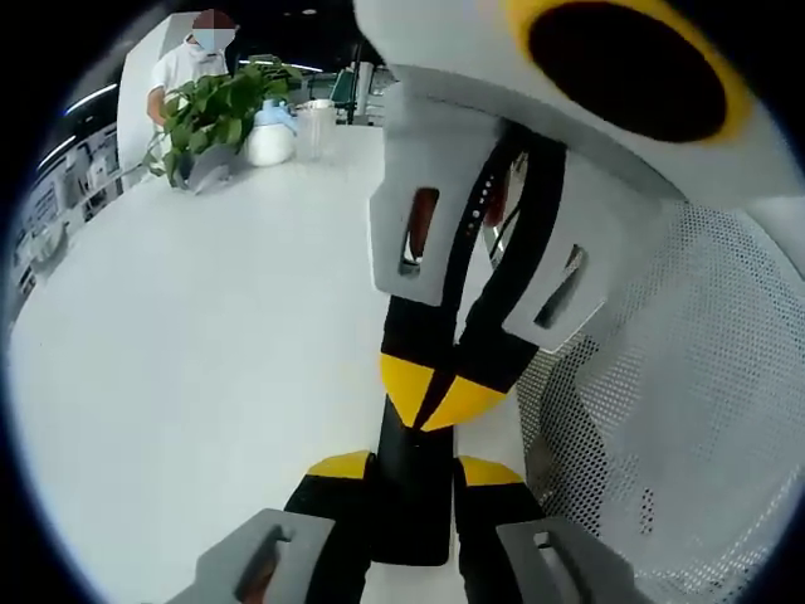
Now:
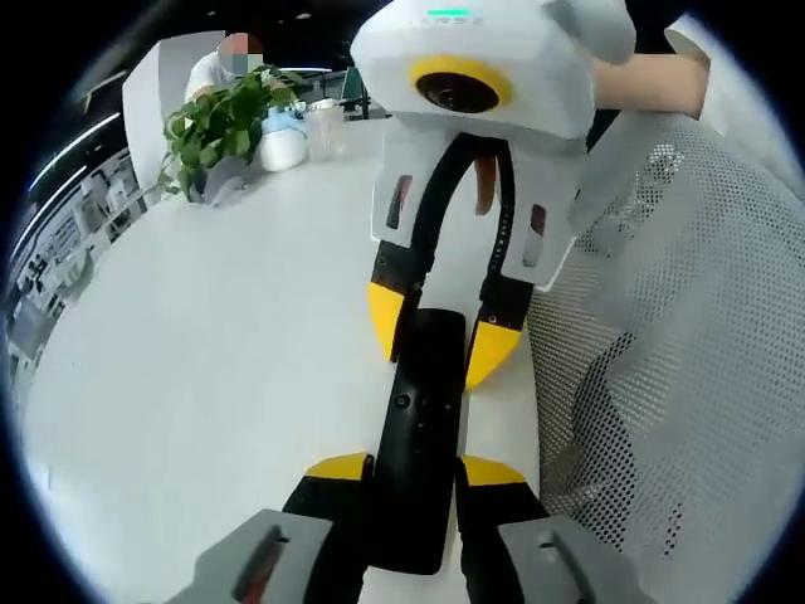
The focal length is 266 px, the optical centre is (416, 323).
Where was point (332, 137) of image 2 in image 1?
[322, 138]
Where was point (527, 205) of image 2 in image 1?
moved
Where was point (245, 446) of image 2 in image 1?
[231, 444]
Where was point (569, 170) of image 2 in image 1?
moved
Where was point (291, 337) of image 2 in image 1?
[279, 333]
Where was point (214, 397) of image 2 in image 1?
[195, 390]
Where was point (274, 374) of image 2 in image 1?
[262, 369]
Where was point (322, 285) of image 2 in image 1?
[311, 283]
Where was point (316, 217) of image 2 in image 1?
[303, 216]
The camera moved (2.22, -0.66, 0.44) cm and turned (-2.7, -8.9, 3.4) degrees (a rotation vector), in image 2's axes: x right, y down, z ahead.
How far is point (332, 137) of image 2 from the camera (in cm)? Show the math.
Same point in image 1: (322, 138)
Lens distortion: too large to triangulate
Depth by eye ≈ 42.1 cm
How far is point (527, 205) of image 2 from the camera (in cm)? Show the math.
Same point in image 1: it moved, so can't triangulate
Depth by eye ≈ 9.3 cm
